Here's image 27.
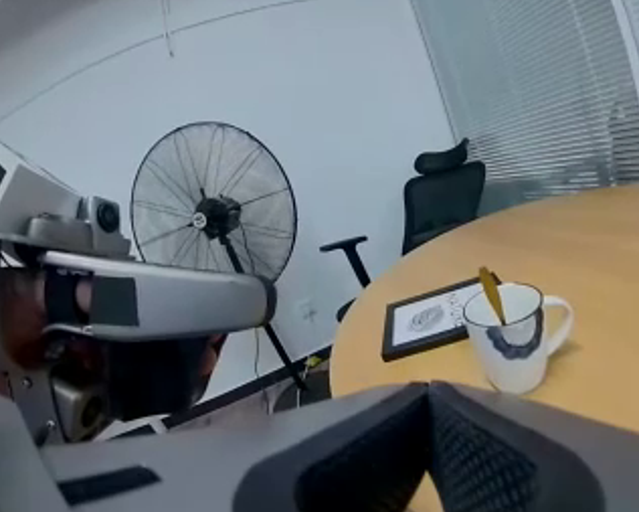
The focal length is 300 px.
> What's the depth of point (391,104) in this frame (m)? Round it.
approx. 1.6 metres
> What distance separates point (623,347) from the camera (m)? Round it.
approx. 0.2 metres
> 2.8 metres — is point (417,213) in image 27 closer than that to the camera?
yep
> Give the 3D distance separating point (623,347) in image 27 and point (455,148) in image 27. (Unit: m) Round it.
approx. 1.3 metres
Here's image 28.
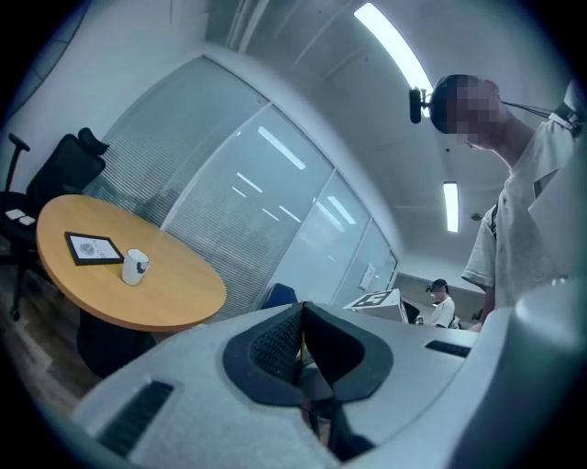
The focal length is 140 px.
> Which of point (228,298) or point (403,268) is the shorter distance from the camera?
point (228,298)
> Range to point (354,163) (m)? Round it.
approx. 1.9 metres
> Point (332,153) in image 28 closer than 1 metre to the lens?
nope
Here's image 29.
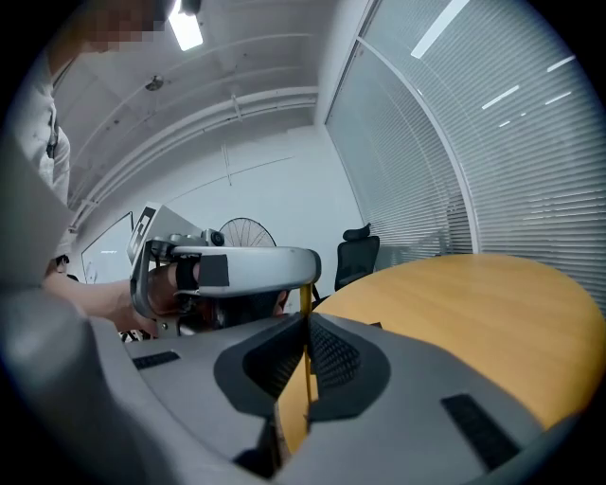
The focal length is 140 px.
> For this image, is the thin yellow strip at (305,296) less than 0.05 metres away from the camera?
nope
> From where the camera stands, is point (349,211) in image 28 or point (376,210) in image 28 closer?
point (349,211) in image 28
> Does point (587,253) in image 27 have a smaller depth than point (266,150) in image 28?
yep
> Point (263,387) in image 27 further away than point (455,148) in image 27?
yep
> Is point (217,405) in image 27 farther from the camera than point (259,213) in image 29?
yep
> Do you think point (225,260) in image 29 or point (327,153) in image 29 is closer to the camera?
point (225,260) in image 29
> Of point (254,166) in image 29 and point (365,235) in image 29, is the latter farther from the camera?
nope
